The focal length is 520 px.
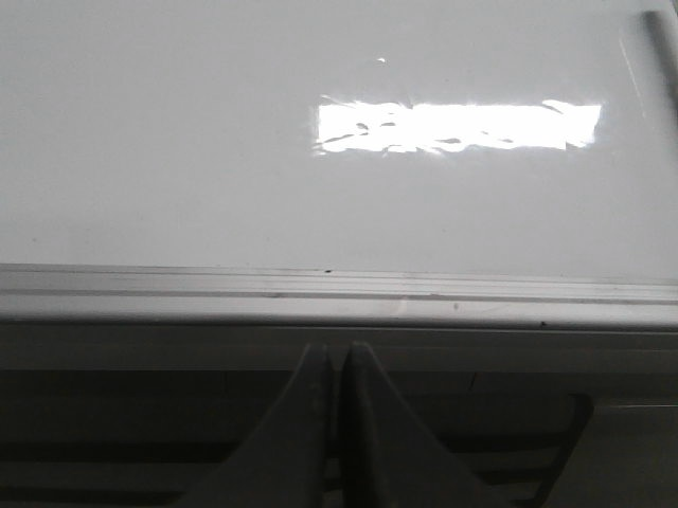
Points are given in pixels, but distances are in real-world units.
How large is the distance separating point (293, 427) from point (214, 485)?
1.7 cm

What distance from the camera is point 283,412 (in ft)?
0.271

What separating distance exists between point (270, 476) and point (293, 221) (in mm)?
172

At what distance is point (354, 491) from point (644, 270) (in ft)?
0.662

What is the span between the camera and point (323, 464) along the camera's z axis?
0.232ft

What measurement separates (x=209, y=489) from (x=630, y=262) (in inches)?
8.99

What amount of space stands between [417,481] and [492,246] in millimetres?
182

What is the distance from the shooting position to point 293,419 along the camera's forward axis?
80 mm

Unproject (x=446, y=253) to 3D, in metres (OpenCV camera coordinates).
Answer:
(0.048, 0.009, 0.233)

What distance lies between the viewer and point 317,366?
0.098 meters

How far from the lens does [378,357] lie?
197 millimetres

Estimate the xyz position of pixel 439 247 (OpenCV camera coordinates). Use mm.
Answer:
(45, 6, 234)

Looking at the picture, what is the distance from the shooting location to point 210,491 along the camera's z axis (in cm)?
6.2

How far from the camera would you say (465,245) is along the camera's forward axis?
23.6cm

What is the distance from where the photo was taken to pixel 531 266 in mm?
234

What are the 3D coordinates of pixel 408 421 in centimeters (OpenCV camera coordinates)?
(1.1, 2.9, 8.2)

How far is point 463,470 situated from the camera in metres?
0.070
